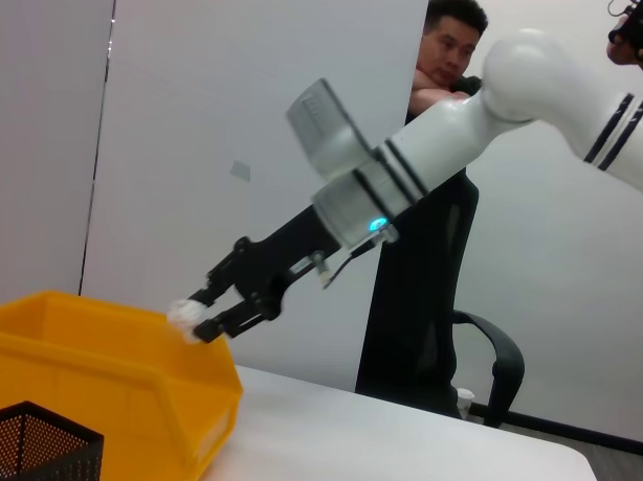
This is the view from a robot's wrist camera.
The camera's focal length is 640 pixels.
Input: Looking at this photo, is pixel [615, 254] farther from the camera than pixel [362, 122]?
Output: Yes
Input: Would you say pixel [493, 216] is behind pixel [118, 140], depth-wise, from the camera's view?
Output: Yes
Input: Find the depth of pixel [215, 345]. (in centimeters)
Output: Estimated at 60.3 cm.
Input: Estimate the distance between the camera and pixel [312, 177]. (in centimeters)
Output: Roughly 83.6 cm.
Input: Say how far pixel [215, 345] is from pixel [52, 115]. (in centimeters)
Output: 34.0 cm
Input: Depth estimate for pixel [52, 115], please. (in centimeters)
Output: Maybe 72.7 cm.
Input: how far away is pixel [493, 216] from pixel [615, 254]
(in centimeters)
Output: 49.0 cm
